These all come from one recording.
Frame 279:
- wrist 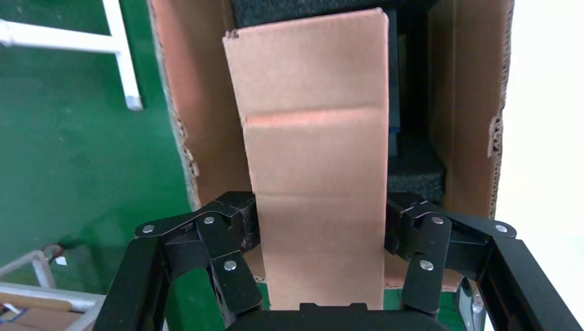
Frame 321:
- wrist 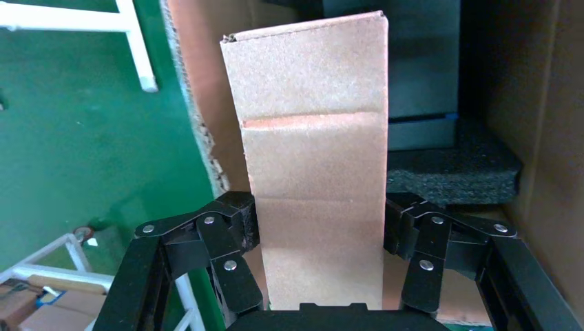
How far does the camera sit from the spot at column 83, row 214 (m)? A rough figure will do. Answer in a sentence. Along the camera's viewing axis, the spot at column 83, row 214 is 1.7 meters out.
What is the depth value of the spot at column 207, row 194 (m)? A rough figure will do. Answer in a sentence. From the lens, the spot at column 207, row 194 is about 1.4 meters away.
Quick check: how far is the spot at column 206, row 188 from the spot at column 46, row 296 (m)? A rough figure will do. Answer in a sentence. The direct distance between the spot at column 206, row 188 and the spot at column 46, row 296 works out to 0.7 meters.
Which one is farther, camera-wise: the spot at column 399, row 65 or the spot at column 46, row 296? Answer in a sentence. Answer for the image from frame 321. Given the spot at column 399, row 65 and the spot at column 46, row 296, the farther one from the lens is the spot at column 46, row 296.
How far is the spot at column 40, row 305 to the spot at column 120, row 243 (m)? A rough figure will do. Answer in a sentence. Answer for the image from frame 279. The real-world distance between the spot at column 40, row 305 and the spot at column 120, row 243 is approximately 0.4 meters.
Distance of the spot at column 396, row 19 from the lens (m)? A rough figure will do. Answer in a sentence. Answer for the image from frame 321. Looking through the camera, the spot at column 396, row 19 is about 0.4 meters away.
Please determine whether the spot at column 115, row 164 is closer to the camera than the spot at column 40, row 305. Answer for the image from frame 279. No.
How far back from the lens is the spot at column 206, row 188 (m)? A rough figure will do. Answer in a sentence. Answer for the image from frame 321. In camera coordinates, the spot at column 206, row 188 has a depth of 1.4 meters.
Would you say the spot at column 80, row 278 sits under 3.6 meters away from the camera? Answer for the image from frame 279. Yes.
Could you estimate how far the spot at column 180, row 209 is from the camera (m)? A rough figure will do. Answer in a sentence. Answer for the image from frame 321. From where the picture was taken, the spot at column 180, row 209 is about 1.5 meters away.
